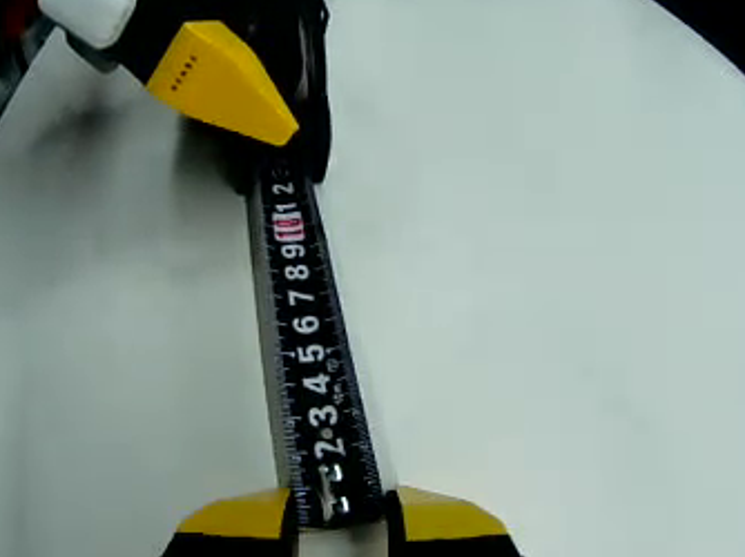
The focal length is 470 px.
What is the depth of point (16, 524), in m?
0.12
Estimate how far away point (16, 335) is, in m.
0.16
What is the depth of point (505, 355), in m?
0.15
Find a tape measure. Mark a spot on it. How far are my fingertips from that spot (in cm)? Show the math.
Where the fingertips would meet: at (341, 484), depth ≈ 12.5 cm
Tape measure: at (317, 406), depth ≈ 12.8 cm
Ahead = object depth - fingertip depth = 12.8 - 12.5 = 0.3 cm
Right of the fingertips ≈ -0.7 cm
Down from the fingertips ≈ -2.3 cm
Total distance = sqrt(ahead^2 + right^2 + down^2) = sqrt(0.3^2 + (-0.7)^2 + (-2.3)^2) = 2.4 cm
